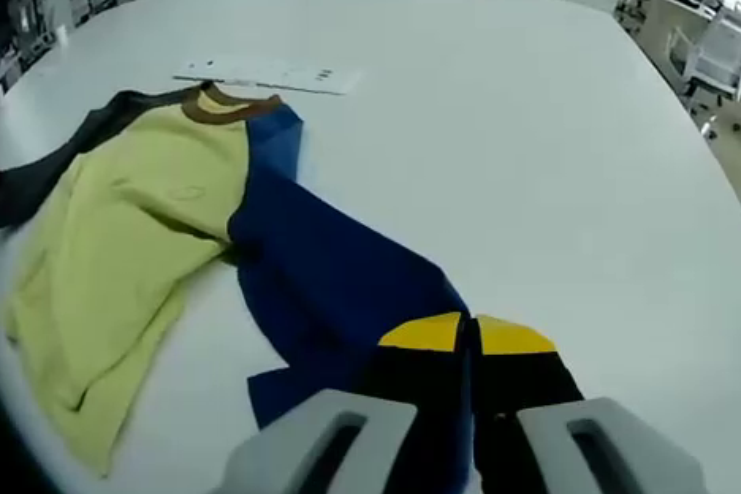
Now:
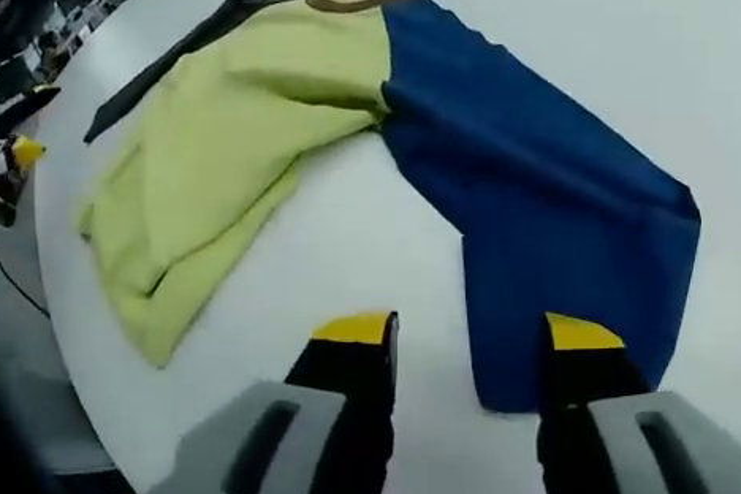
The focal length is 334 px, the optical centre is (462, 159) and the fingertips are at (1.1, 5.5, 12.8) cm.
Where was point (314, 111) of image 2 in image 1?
[181, 238]
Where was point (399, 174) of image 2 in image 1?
[249, 312]
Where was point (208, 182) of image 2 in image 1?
[105, 302]
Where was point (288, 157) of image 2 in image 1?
[169, 283]
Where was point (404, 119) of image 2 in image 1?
[249, 254]
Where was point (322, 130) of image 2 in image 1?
[189, 258]
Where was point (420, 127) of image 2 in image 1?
[261, 265]
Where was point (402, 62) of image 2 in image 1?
[254, 190]
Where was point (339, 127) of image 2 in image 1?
[200, 256]
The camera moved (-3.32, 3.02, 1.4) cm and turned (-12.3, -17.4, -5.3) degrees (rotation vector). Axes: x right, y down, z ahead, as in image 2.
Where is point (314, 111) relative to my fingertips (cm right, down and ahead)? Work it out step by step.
Same point in image 1: (181, 238)
Lens distortion: too large to triangulate
Depth ≈ 21.2 cm
Right of the camera ≈ -10.2 cm
Down from the camera ≈ -3.3 cm
From the fingertips = (right, down, depth) − fingertips = (-10.2, -3.3, 21.2) − (1.1, 5.5, 12.8) = (-11.3, -8.8, 8.4) cm
Between the fingers? no
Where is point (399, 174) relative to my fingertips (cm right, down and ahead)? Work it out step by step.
Same point in image 1: (249, 312)
Lens distortion: too large to triangulate
Depth ≈ 18.8 cm
Right of the camera = (x − centre x) × depth ÷ focal length = (399 − 462) × 18.8 ÷ 334 = -3.5 cm
Down from the camera = (y − centre y) × depth ÷ focal length = (174 − 159) × 18.8 ÷ 334 = 0.8 cm
From the fingertips = (right, down, depth) − fingertips = (-3.5, 0.8, 18.8) − (1.1, 5.5, 12.8) = (-4.6, -4.7, 6.0) cm
Between the fingers? no
